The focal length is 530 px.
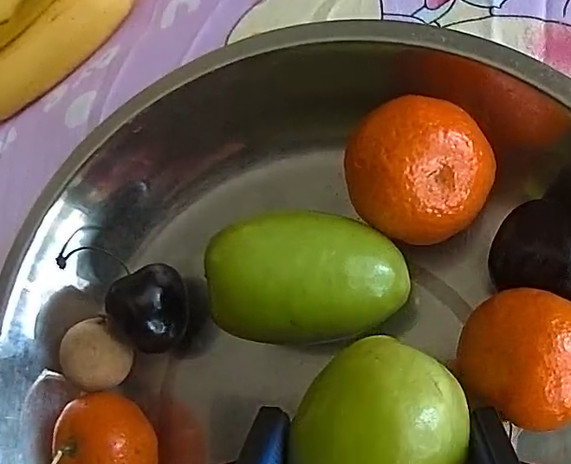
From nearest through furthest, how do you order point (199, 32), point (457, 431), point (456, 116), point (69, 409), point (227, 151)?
point (457, 431) < point (456, 116) < point (69, 409) < point (227, 151) < point (199, 32)

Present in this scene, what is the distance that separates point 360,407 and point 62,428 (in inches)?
4.09

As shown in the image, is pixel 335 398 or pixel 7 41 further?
pixel 7 41

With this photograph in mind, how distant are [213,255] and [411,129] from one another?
61mm

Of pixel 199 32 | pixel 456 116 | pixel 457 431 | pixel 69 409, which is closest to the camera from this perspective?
pixel 457 431

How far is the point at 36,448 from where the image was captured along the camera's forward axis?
16.4cm

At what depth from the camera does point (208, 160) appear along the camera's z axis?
0.586 ft

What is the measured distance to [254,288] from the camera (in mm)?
135

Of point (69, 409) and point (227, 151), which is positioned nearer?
point (69, 409)

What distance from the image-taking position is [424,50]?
139mm

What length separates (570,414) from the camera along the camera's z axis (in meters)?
0.104

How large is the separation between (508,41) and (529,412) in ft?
0.385

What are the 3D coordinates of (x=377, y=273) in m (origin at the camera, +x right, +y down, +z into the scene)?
(0.023, 0.010, 0.130)

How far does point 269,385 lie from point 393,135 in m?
0.083

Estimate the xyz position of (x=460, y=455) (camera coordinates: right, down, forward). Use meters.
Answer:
(0.035, 0.046, 0.097)

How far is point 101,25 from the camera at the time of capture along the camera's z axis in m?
0.227

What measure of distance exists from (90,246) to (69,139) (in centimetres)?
6.0

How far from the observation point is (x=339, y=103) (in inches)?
6.37

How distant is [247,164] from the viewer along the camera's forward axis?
17.9 cm

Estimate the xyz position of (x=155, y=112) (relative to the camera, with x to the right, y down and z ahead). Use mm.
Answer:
(-43, -39, 166)

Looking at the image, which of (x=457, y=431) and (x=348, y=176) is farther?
(x=348, y=176)

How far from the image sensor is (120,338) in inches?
6.51

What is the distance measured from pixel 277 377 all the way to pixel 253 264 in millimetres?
44
